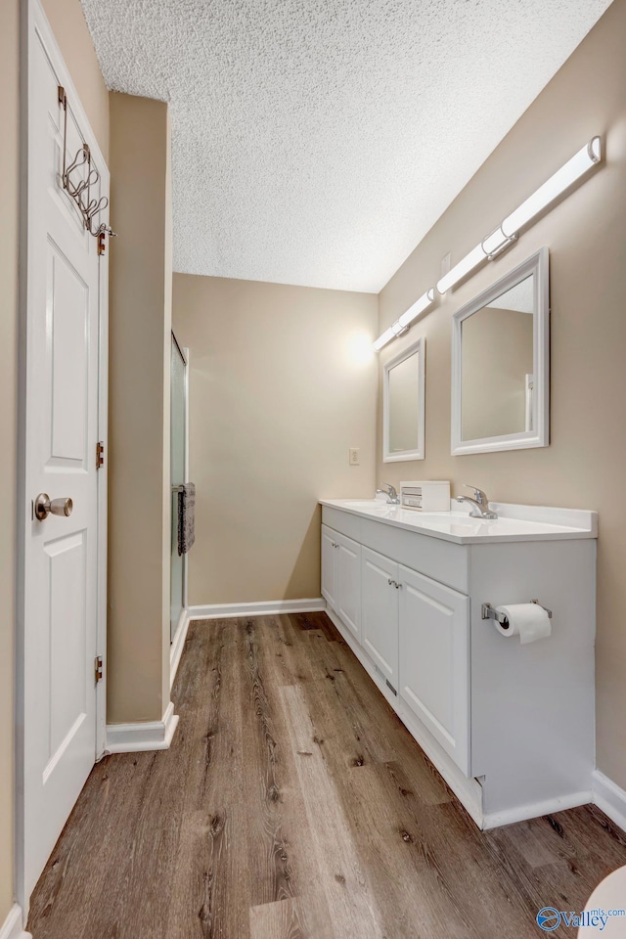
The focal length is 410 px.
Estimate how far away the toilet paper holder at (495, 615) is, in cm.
114.2
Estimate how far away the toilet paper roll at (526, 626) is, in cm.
110.6
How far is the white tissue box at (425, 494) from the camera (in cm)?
199.7
